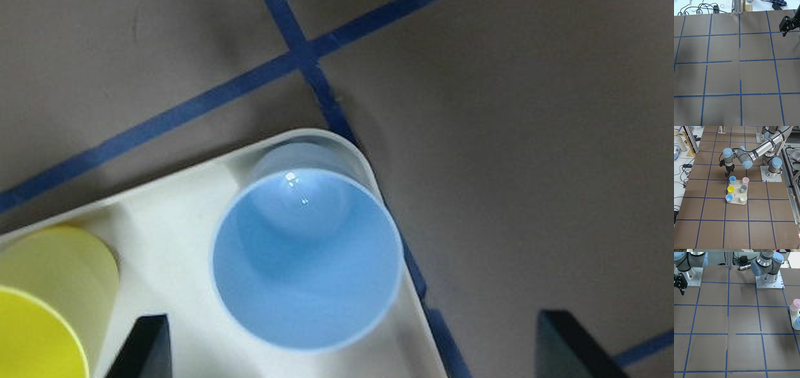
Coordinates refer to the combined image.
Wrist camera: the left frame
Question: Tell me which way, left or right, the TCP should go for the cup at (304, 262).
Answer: Left.

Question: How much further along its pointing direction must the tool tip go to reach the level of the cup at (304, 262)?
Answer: 5.4 in.

